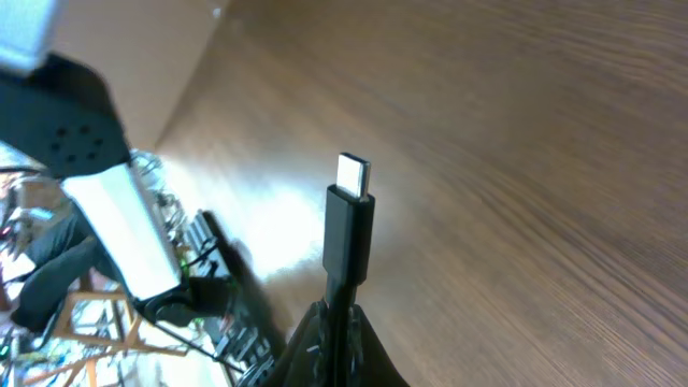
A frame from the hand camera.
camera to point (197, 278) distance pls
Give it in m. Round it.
0.51 meters, roughly.

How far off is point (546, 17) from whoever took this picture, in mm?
Close to 362 millimeters.

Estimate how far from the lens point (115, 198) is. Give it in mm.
Close to 332 millimeters.

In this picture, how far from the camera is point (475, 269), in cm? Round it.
I'd say 35 centimeters.

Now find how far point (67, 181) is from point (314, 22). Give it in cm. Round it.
Straight line: 47 centimeters.

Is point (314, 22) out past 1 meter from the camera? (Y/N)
N

